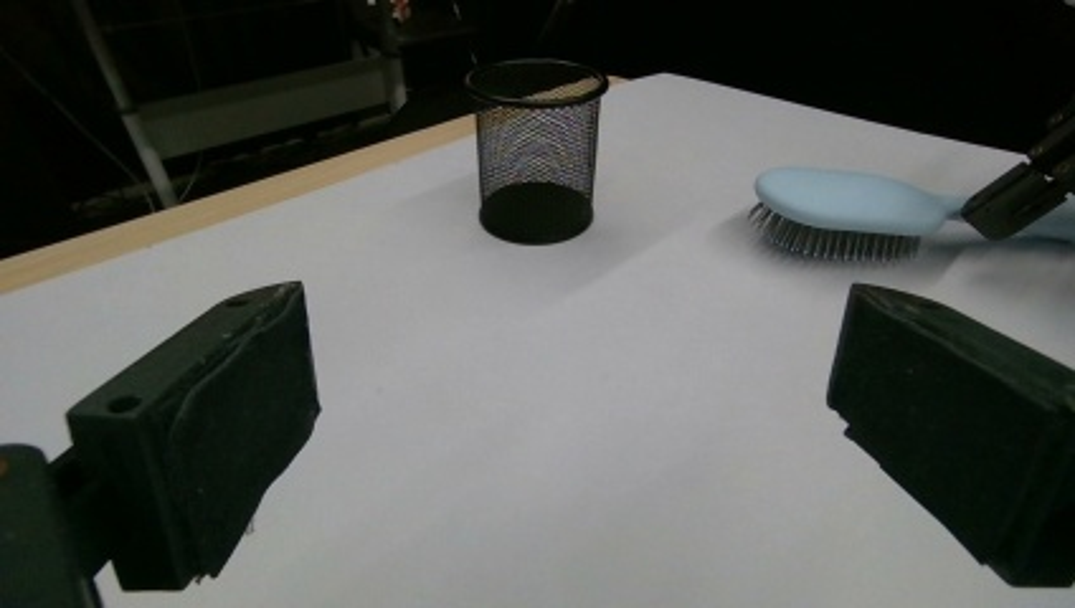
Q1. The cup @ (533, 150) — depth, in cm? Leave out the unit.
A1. 33.5

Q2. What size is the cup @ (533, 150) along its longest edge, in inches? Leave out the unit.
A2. 5.1

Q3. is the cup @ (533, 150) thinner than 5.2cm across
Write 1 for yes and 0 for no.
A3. 0

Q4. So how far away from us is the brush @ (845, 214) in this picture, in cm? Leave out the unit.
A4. 34.1

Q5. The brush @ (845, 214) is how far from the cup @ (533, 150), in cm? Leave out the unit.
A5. 19.8

